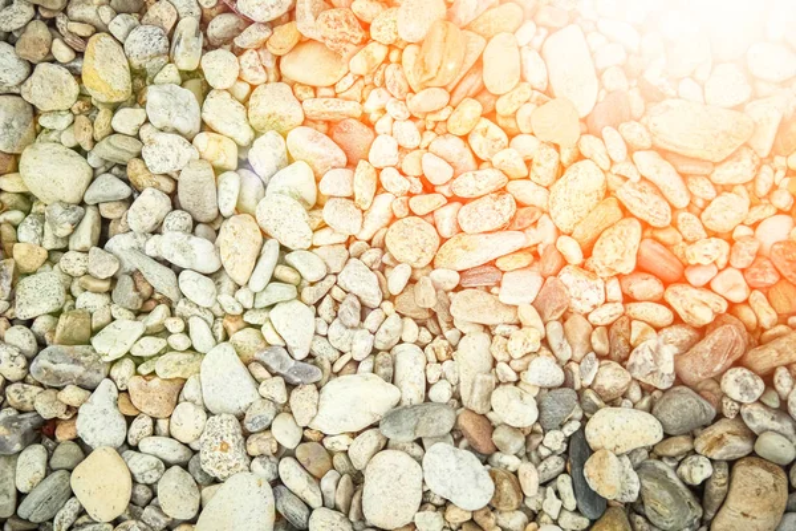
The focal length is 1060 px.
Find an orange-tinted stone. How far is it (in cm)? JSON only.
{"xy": [711, 355], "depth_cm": 54.9}
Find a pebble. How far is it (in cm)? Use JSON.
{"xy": [697, 129], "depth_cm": 56.4}
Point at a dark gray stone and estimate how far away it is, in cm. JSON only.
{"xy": [579, 478], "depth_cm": 54.1}
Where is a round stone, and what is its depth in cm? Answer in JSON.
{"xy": [102, 485], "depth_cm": 54.7}
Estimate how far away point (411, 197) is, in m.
0.600
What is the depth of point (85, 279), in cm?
58.2
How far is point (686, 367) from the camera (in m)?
0.556
